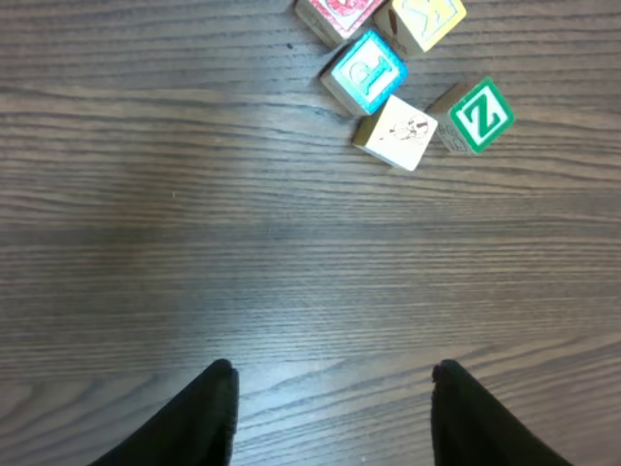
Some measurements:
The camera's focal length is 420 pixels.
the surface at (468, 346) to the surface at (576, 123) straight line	166 millimeters
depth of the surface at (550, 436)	324 millimeters
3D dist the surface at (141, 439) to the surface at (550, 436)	365 millimeters
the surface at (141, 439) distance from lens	63 millimeters
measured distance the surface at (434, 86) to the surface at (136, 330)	227 millimeters
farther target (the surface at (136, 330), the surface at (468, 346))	the surface at (468, 346)
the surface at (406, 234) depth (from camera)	264 millimeters
